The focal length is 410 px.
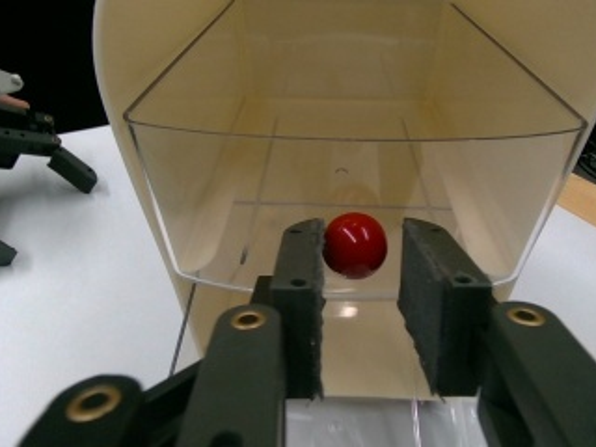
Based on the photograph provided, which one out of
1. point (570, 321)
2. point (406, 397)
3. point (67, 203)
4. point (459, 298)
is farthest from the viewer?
point (67, 203)

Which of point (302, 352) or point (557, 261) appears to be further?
point (557, 261)

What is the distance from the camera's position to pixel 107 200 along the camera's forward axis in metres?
0.363

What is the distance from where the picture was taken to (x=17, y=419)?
0.217m

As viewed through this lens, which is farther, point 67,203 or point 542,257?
point 67,203

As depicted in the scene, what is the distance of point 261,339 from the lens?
6.4 centimetres

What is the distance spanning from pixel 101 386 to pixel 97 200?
0.339 m

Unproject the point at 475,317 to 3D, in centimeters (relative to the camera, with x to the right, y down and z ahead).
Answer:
(3.3, 1.7, 7.2)

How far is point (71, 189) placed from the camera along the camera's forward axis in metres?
0.377

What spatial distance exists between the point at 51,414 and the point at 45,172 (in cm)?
40.7

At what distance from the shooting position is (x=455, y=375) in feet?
0.250

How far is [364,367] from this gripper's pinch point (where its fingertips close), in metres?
0.120

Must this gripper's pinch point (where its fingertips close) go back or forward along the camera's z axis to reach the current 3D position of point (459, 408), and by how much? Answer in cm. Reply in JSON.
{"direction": "forward", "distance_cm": 9.9}

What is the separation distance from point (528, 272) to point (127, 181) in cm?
34.8

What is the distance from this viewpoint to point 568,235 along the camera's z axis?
31.0 centimetres

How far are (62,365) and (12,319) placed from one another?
0.056m

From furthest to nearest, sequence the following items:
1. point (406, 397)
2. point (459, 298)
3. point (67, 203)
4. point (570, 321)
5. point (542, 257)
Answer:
point (67, 203)
point (542, 257)
point (570, 321)
point (406, 397)
point (459, 298)

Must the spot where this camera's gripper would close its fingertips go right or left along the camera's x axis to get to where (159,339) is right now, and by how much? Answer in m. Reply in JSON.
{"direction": "left", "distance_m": 0.100}

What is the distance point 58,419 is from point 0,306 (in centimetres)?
27.3

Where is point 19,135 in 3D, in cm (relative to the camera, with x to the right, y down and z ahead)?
(-22.0, -7.0, 33.6)

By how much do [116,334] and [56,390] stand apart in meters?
0.041

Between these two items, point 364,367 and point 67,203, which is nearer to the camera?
point 364,367

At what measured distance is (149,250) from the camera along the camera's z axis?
0.313 meters

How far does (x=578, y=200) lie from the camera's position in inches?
14.69

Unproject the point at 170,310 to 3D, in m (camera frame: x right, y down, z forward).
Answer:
(-0.082, 0.056, 0.268)

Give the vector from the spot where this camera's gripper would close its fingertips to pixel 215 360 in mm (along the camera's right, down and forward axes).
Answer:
(-29, 14, -51)

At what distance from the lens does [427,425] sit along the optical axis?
205 mm
